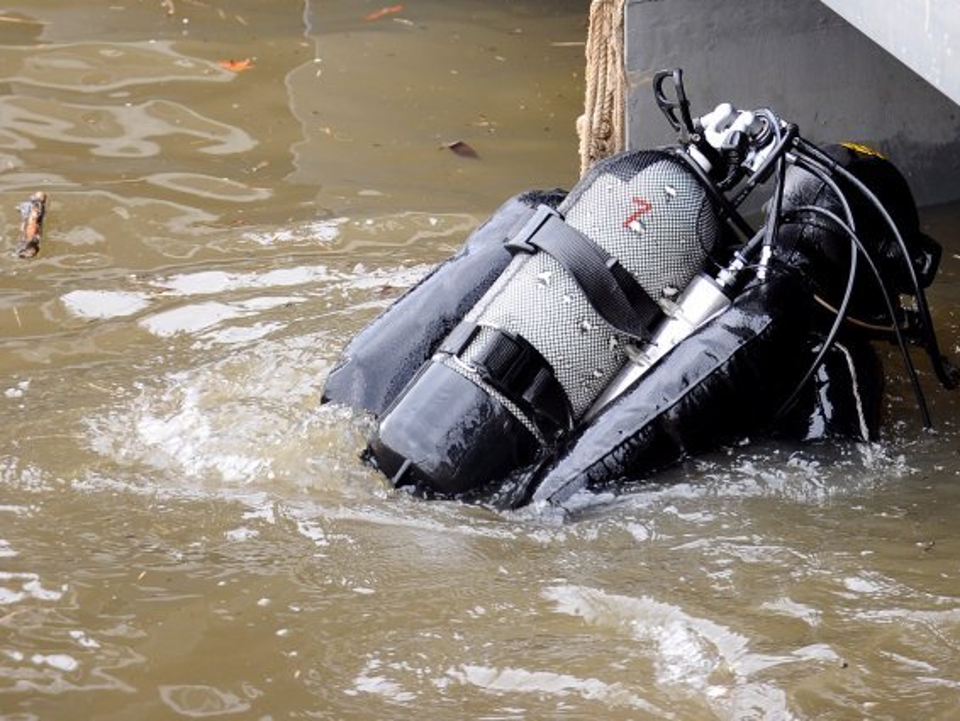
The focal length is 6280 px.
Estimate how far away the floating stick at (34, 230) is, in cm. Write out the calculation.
Opposite edges: (35, 195), (29, 259)
True span ~ 16.7 cm
Span in pixels = sqrt((35 - 29)**2 + (259 - 195)**2) = 64 px
Depth = focal length * true span / span in pixels = 6280 * 16.7 / 64 = 1638.7 cm
